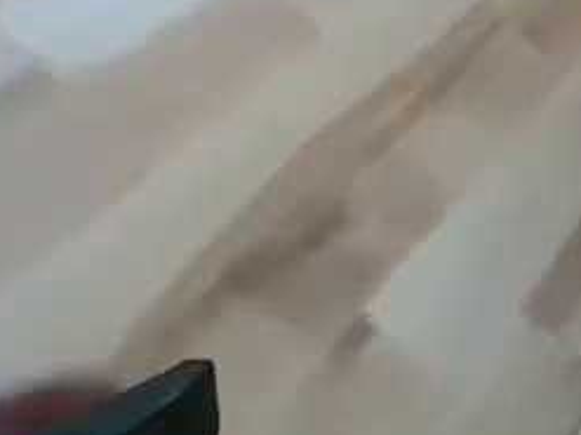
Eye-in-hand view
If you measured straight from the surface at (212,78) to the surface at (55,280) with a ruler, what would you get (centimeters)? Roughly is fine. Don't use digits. ten centimetres
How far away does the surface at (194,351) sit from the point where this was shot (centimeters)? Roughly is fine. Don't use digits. twenty-five centimetres
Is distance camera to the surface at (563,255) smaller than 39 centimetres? yes
